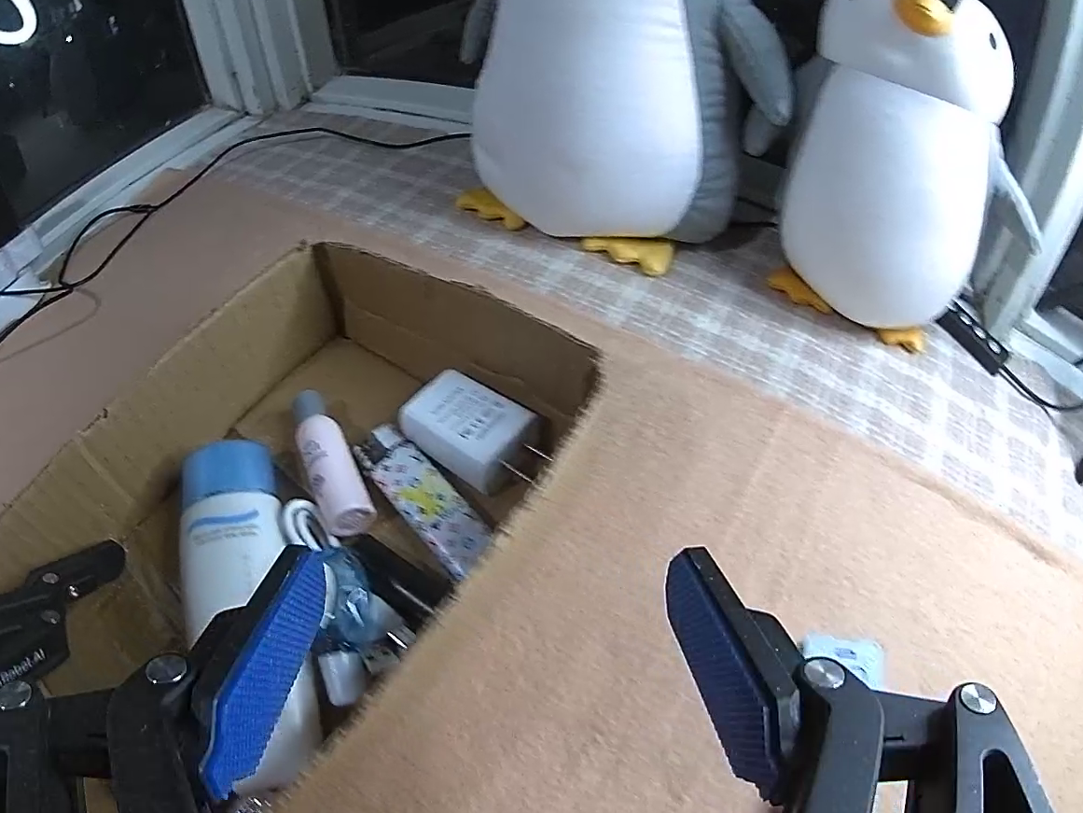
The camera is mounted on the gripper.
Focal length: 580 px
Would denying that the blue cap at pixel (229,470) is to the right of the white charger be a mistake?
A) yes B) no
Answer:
B)
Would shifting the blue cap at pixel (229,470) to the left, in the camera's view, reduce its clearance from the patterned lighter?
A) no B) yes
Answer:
A)
